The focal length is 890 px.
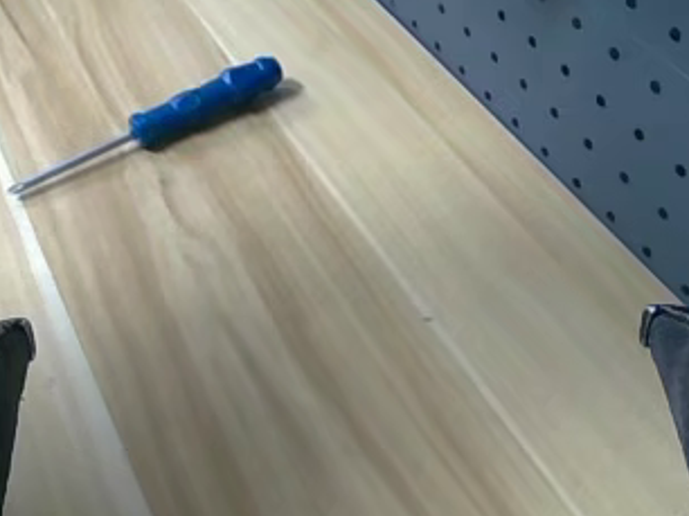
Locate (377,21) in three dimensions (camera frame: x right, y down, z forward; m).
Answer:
(0.018, -0.138, 0.524)

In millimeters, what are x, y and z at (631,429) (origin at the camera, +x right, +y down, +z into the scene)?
(109, 66, 350)

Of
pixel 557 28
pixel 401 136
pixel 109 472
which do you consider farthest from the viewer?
pixel 401 136

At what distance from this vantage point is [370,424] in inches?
13.81

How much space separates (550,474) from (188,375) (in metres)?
0.147

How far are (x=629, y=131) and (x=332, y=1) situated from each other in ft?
0.750

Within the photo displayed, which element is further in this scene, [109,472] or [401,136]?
[401,136]

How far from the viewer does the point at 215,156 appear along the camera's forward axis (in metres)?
0.450

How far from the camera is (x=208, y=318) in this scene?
1.257ft

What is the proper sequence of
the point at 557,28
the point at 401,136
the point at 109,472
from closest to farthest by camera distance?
the point at 109,472, the point at 557,28, the point at 401,136

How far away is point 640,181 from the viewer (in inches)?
15.12

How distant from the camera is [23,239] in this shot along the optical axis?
16.22 inches

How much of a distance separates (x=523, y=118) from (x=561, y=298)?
0.332 feet

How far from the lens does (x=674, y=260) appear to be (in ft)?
1.260

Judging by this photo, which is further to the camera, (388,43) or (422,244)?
(388,43)

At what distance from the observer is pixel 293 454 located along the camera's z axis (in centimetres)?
34.2

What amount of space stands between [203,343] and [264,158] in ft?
0.380

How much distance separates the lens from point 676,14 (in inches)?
12.91

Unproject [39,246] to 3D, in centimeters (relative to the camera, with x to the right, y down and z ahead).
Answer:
(-14.5, -0.5, 41.0)

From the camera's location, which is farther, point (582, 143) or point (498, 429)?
point (582, 143)

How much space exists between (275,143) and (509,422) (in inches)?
7.47

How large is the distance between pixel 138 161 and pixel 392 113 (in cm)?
13.5

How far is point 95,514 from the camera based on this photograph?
1.064 ft
